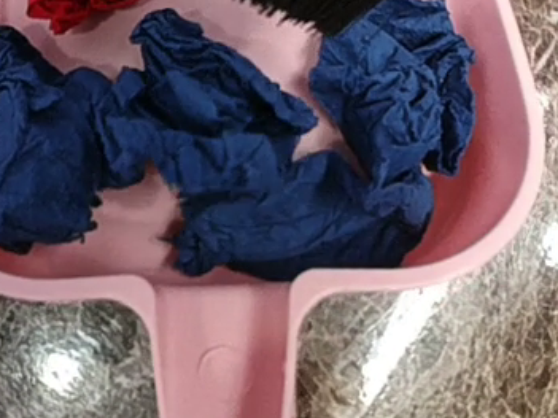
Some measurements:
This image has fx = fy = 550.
Input: Given the spot at x=131, y=127 and the spot at x=409, y=390, return the one closer to the camera.
Output: The spot at x=131, y=127
Input: What distance is the scraps at x=247, y=177 from the camera at? (in m) Round it.
Output: 0.12 m
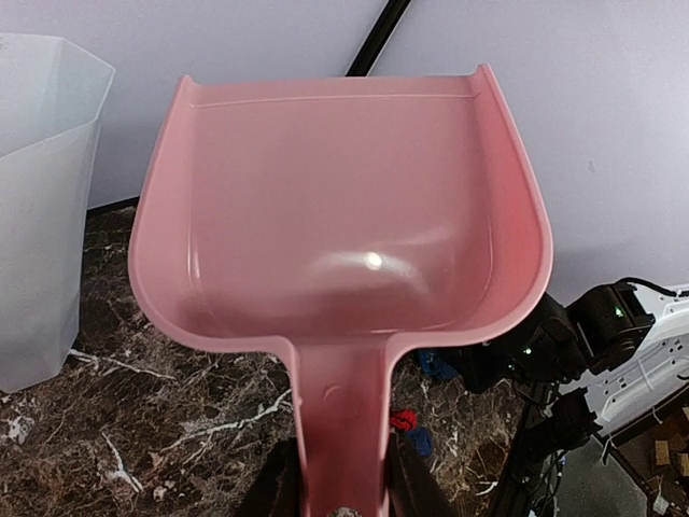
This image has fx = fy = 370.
Input: Given the white translucent bin at x=43, y=215 and the pink dustpan at x=339, y=215, return the one closer to the camera.
Output: The pink dustpan
Input: What distance is the spot at x=93, y=151 from the camera at? (in m) Round it.
Output: 0.19 m
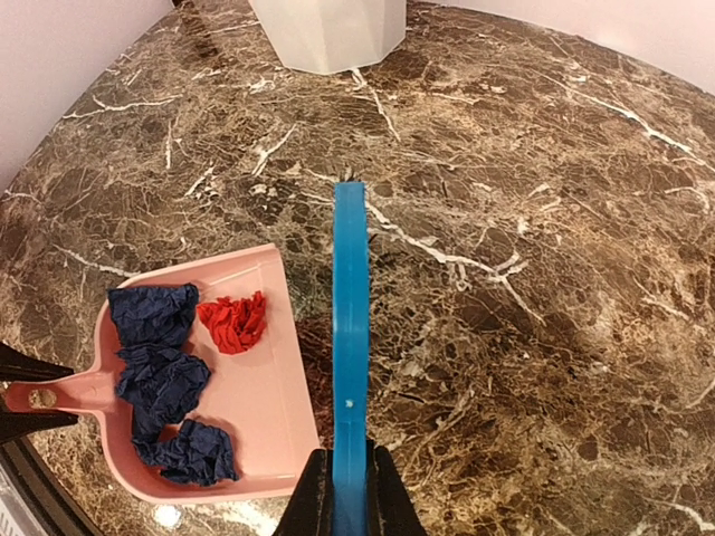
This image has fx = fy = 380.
Input: Given the blue brush at x=350, y=290 and the spot at x=301, y=452, return the one closer to the camera.
Output: The blue brush at x=350, y=290
Input: What distance is the spot at x=50, y=277 from the camera at? (in m) Round it.
Output: 0.34 m
